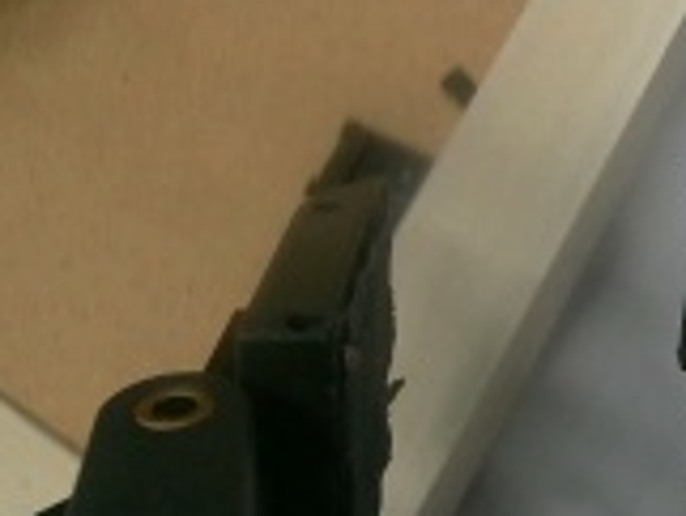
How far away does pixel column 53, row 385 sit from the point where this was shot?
5 in
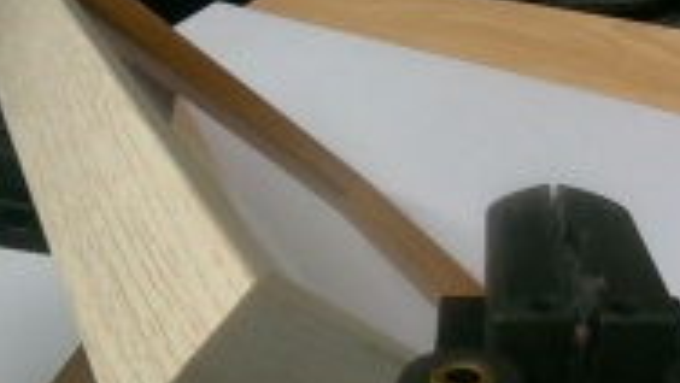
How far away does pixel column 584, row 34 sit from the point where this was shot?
19 in
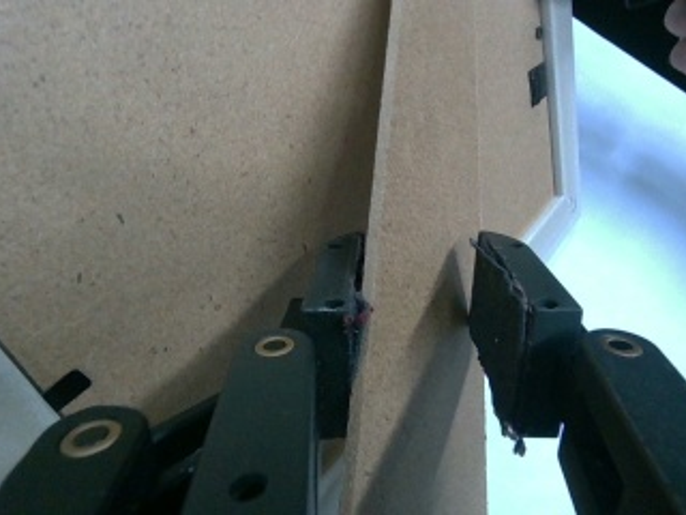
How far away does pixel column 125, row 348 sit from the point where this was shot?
4 in
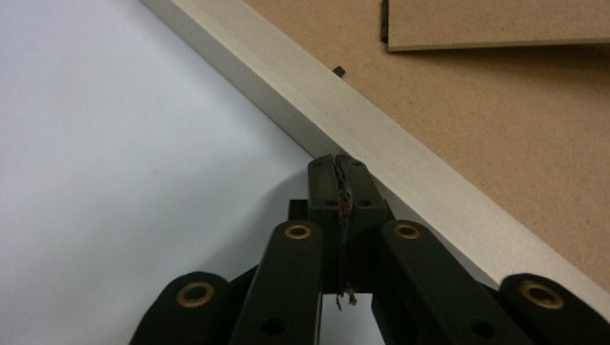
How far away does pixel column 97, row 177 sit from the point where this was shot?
5 in
